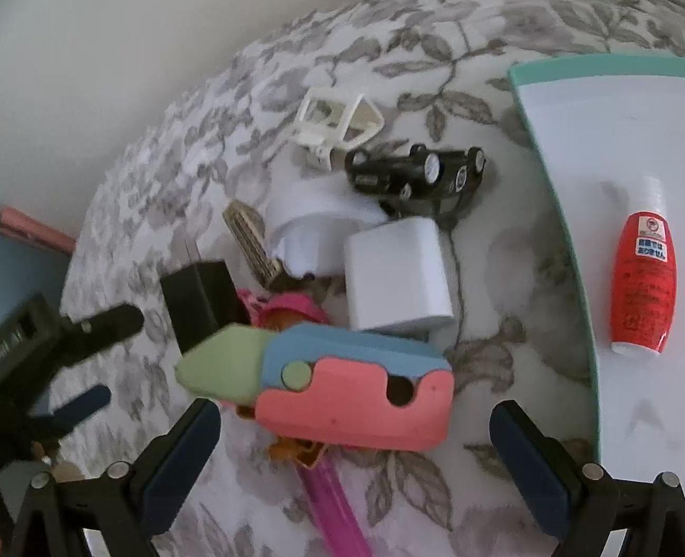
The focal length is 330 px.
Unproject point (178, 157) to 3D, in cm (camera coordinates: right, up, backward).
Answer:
(-20.4, 15.4, -34.8)

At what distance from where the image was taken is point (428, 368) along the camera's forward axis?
0.365ft

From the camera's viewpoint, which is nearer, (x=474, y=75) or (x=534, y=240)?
(x=534, y=240)

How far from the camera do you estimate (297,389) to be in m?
0.104

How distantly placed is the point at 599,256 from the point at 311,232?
0.123 meters

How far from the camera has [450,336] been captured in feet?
0.421

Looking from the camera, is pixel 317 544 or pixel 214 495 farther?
pixel 214 495

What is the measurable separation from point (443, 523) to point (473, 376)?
2.56 inches

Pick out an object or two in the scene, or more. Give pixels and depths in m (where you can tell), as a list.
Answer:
- pink-and-blue toy knife [346, 385]: 0.105 m
- red bottle [642, 282]
- green-rimmed tray [547, 145]: 0.125 m

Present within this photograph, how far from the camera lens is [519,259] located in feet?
0.401

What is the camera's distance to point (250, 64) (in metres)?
0.339

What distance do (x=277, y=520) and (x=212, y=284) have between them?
0.132 m

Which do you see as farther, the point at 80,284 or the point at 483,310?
the point at 80,284

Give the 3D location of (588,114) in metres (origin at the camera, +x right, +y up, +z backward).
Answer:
(0.125, 0.089, -0.116)

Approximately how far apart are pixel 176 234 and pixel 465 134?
25.5 cm

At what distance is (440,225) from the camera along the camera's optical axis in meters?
0.146

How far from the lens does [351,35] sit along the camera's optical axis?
0.246m

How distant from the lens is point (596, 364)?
73 millimetres
